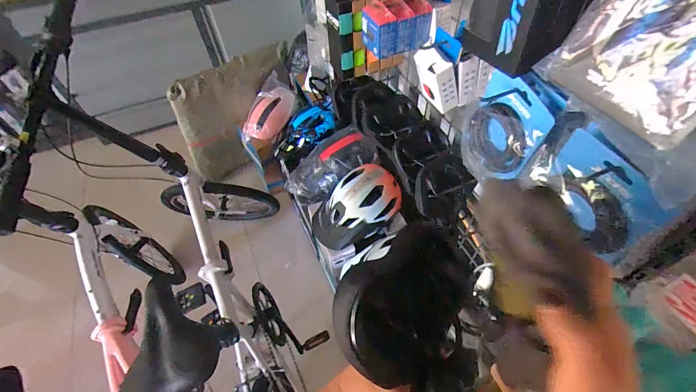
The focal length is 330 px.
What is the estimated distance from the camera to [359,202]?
1.032m

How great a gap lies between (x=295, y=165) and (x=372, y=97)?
1.814 feet

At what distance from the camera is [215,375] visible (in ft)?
3.748

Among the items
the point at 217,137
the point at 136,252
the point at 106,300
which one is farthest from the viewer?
the point at 217,137

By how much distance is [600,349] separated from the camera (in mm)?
205

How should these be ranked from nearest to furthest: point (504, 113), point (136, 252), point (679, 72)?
1. point (679, 72)
2. point (504, 113)
3. point (136, 252)

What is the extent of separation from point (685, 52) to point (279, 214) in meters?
1.550

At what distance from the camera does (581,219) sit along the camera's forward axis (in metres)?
0.422

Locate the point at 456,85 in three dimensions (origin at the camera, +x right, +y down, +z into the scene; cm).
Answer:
(19.4, -19.8, 59.7)

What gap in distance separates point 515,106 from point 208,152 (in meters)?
1.398

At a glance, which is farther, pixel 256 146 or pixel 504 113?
pixel 256 146

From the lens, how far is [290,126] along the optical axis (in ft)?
4.331

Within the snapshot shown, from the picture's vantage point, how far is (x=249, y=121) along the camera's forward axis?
1415mm

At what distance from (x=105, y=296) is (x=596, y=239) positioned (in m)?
1.117

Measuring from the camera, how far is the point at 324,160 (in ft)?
3.890

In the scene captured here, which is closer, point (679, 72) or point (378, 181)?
point (679, 72)

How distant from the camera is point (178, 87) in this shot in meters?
1.281

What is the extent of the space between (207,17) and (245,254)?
1.170 meters

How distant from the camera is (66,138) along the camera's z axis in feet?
2.619

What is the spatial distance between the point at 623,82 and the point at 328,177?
3.223 feet

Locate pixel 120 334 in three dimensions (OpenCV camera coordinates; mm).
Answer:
(-588, 356, 866)

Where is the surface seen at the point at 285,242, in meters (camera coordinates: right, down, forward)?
(-0.315, 0.235, 1.682)

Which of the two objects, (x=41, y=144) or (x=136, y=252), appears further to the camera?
(x=136, y=252)
